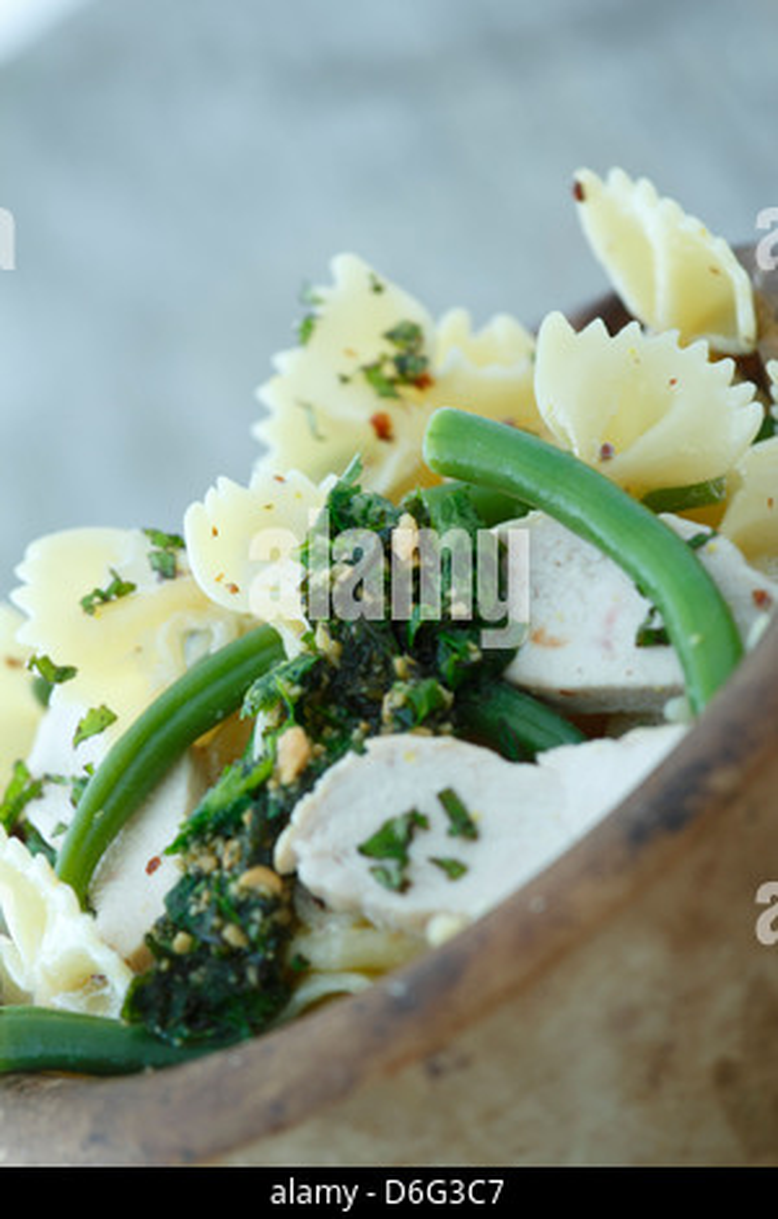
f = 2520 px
Next: the farfalle pasta piece at [385, 382] or the green bean at [602, 530], which is closer to the camera?
green bean
Is the separation between the chicken slice at [452, 833] and the camera under 20 in? True or false?
true
Quick one: the spot at [621, 234] or the spot at [530, 1028], which is farther out from the camera?
spot at [621, 234]
how far the chicken slice at [452, 833] from the spot at [506, 628]
Answer in inches. Round it.
1
Is the spot at [475, 781] more than 6 in from where the picture was taken? True or false?
true
Please report the distance between the lens and the spot at [506, 628]. Answer in inches. Round it.
12
